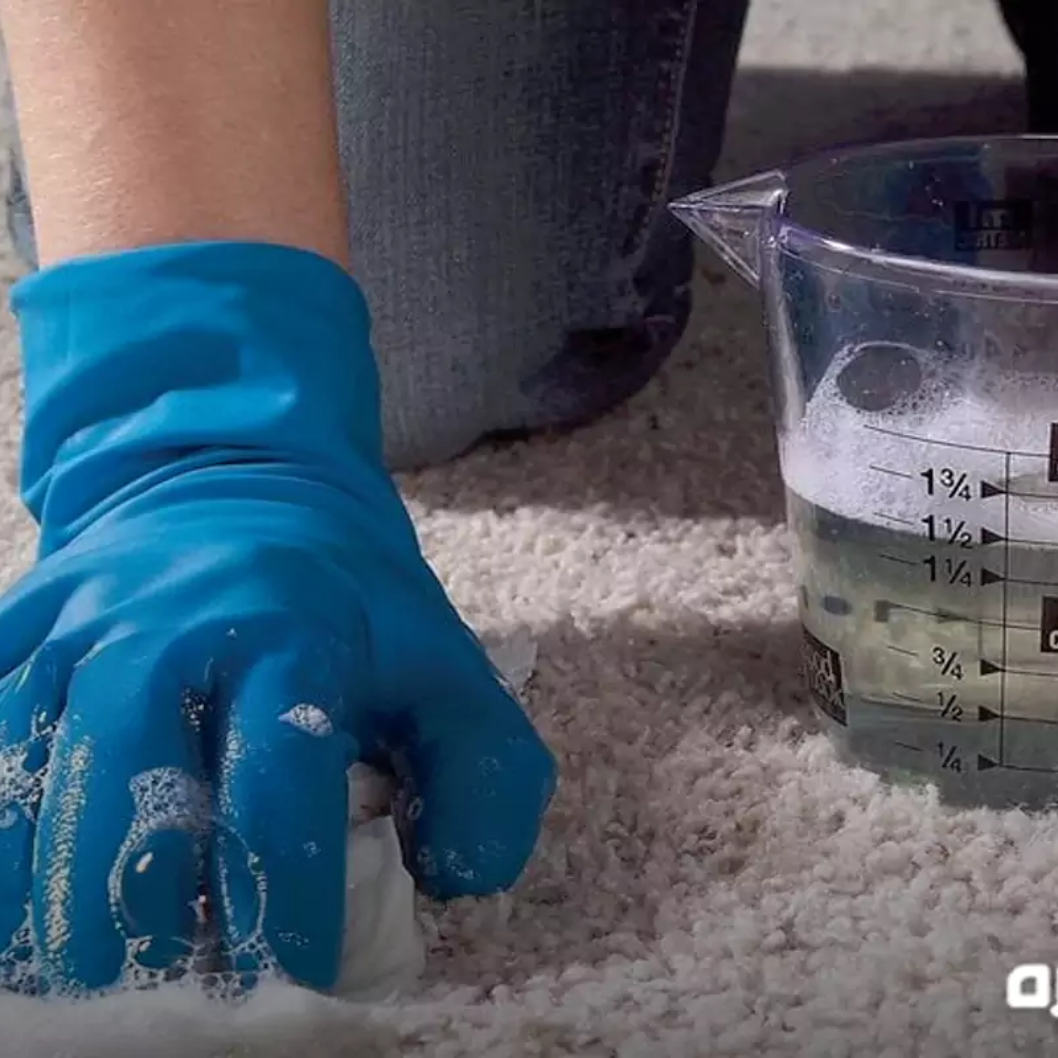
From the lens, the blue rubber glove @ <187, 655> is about seventy-four centimetres away.
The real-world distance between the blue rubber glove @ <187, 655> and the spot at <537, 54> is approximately thirty-nine centimetres.
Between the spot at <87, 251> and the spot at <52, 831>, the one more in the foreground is the spot at <52, 831>.
